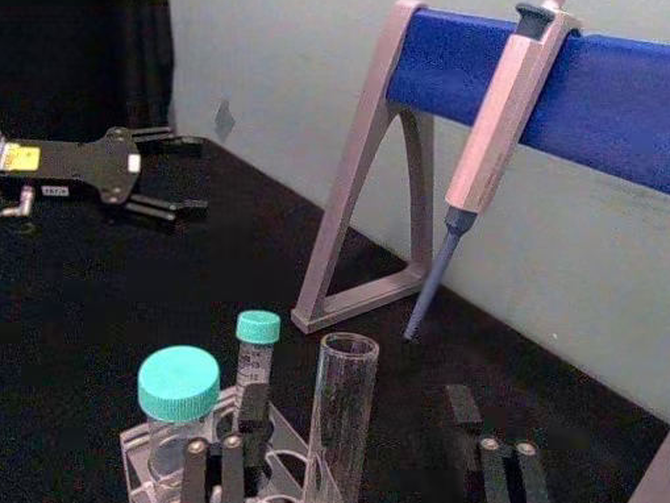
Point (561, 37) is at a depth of 28.3 centimeters.
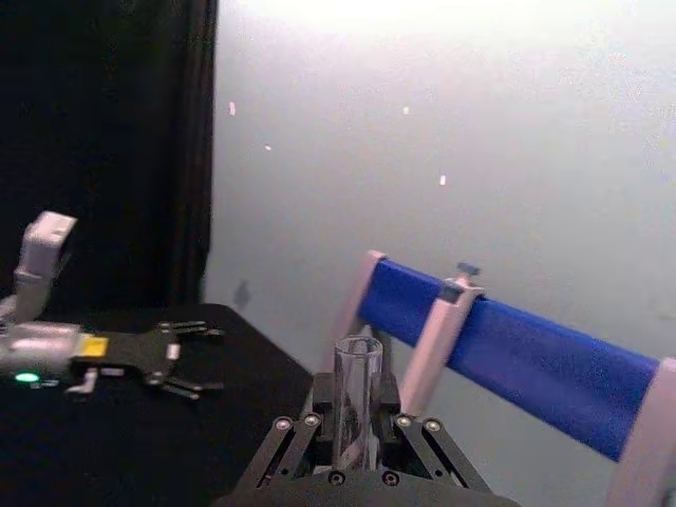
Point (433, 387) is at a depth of 35.1 centimeters.
